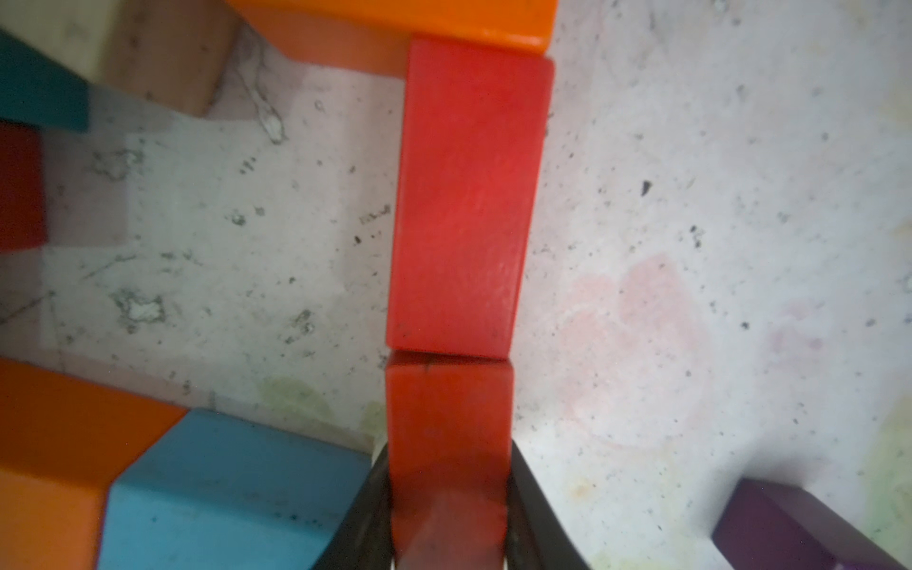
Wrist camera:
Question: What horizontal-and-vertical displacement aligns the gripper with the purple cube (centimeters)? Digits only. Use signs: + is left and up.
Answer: (-11.0, -3.1)

